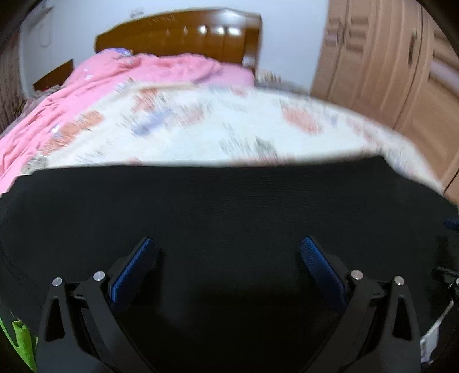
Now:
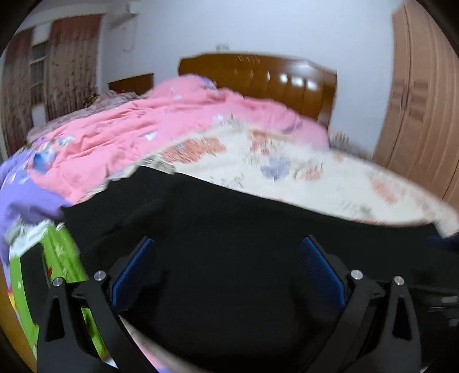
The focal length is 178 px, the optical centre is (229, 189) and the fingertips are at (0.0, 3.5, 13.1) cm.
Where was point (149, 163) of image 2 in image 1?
[31, 164]
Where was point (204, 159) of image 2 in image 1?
[78, 139]
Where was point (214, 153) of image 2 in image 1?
[89, 128]
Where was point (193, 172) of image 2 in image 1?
[62, 158]
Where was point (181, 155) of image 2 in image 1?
[58, 143]
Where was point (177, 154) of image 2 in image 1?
[54, 143]
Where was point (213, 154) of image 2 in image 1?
[88, 129]
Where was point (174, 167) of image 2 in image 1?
[48, 159]
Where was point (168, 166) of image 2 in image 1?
[44, 160]
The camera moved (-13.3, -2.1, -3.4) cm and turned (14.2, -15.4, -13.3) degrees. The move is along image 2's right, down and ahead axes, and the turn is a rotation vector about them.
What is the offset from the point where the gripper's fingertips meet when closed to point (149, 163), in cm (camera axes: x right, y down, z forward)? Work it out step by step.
Match in image 1: (31, 164)
Lens distortion: too large to triangulate
Estimated depth ≈ 28.2 cm
Right of the camera ≈ -13.9 cm
Down from the camera ≈ -4.6 cm
From the fingertips = (right, down, depth) - fingertips = (-13.9, -4.6, 28.2) - (0.0, 3.5, 13.1) = (-13.9, -8.1, 15.1) cm
Between the fingers? no
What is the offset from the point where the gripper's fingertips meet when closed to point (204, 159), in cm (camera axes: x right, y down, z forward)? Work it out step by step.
Match in image 1: (78, 139)
Lens distortion: too large to triangulate
Estimated depth ≈ 33.4 cm
Right of the camera ≈ -4.9 cm
Down from the camera ≈ -5.7 cm
From the fingertips = (right, down, depth) - fingertips = (-4.9, -5.7, 33.4) - (0.0, 3.5, 13.1) = (-4.9, -9.2, 20.3) cm
Between the fingers? no
